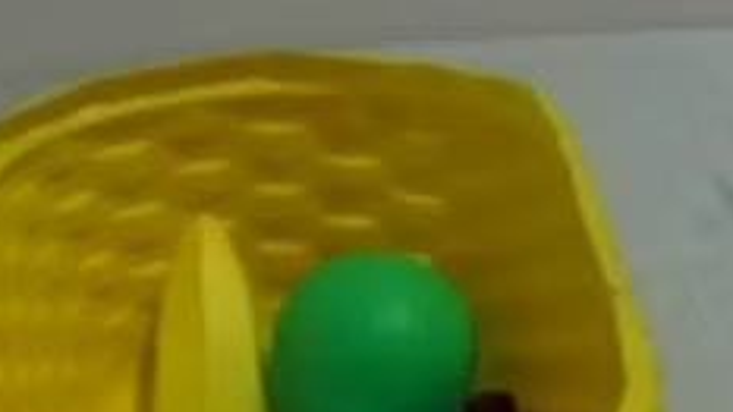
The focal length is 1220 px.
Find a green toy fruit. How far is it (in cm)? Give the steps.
Location: (375, 328)
Endpoints: (271, 397), (465, 309)
Apparent size = √((465 - 271)² + (397 - 309)²) = 213 px
Real size ≈ 6.5 cm
Distance = focal length · real size / apparent size = 1220 · 6.5 / 213 = 37.2 cm
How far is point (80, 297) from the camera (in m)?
0.399
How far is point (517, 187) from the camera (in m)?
0.375
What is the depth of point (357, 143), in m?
0.408
